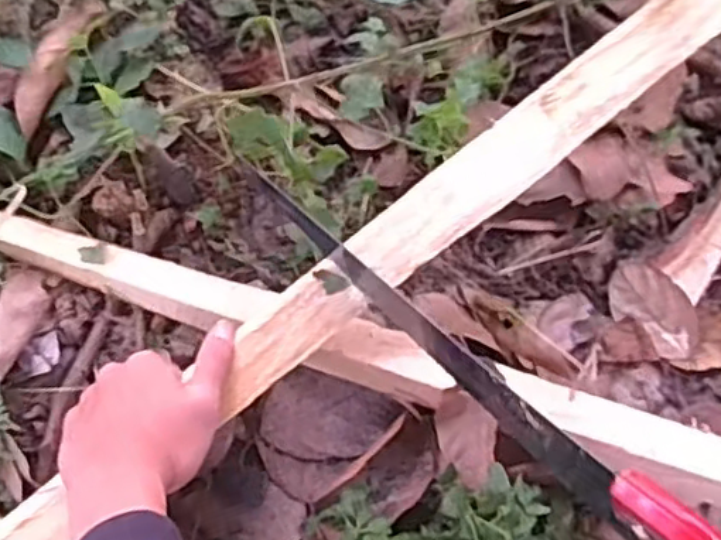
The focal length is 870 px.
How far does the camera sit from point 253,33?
2.183 feet

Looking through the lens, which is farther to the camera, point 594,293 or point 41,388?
point 594,293

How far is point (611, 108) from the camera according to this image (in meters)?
0.592

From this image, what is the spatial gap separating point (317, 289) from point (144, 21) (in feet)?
0.857

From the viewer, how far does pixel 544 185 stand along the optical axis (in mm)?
686

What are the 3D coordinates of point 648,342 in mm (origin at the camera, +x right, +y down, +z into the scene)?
(213, 55, 661)

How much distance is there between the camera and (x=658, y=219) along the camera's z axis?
708 mm

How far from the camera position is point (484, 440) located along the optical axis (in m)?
0.570

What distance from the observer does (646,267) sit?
0.688 metres

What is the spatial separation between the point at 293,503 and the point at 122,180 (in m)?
0.264

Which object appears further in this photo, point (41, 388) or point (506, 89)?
point (506, 89)

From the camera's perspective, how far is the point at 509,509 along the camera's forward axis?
0.544m

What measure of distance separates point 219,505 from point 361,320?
16.1 cm

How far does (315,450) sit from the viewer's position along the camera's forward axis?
23.79 inches

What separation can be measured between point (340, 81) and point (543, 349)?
25.7cm

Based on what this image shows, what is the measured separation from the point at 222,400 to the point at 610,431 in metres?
0.255

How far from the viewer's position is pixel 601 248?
27.50 inches

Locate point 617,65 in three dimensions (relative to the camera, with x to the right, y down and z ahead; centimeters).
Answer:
(17.0, -13.5, 60.0)

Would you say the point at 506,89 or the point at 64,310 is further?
the point at 506,89

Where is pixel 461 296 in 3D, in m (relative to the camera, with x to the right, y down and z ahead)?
(0.075, 0.020, 0.657)

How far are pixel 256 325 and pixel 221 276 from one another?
71 millimetres
